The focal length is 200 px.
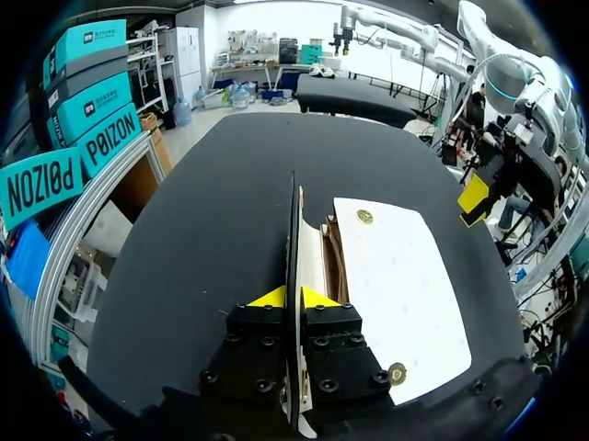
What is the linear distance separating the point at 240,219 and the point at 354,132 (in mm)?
420

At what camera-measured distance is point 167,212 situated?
0.271 metres

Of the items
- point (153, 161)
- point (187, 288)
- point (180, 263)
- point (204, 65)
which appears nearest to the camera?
point (187, 288)

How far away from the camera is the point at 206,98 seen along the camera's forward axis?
10.024 ft

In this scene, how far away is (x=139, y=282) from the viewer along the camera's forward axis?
187mm

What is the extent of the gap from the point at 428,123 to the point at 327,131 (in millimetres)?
4421

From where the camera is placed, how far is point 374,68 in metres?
3.099

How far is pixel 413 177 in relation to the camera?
0.365 meters

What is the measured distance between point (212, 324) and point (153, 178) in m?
0.887

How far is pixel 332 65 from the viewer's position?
3178mm

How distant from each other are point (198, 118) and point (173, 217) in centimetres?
358.7

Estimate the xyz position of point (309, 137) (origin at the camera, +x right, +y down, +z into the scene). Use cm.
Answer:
(3.9, -20.5, 45.9)

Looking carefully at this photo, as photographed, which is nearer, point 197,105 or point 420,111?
point 197,105

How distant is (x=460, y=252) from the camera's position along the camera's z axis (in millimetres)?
235

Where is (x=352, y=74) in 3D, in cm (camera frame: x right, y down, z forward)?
(128.1, -319.7, 330.9)

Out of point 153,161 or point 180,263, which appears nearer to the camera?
point 180,263

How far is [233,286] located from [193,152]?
14.09 inches

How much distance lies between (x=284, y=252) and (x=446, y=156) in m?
1.878

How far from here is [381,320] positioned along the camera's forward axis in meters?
0.114

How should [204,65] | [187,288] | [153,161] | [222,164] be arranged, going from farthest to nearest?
[204,65]
[153,161]
[222,164]
[187,288]

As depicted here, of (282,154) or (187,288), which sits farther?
(282,154)

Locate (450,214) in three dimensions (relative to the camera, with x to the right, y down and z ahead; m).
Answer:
(0.309, -0.009, 0.294)

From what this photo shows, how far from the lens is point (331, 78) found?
1.453 m
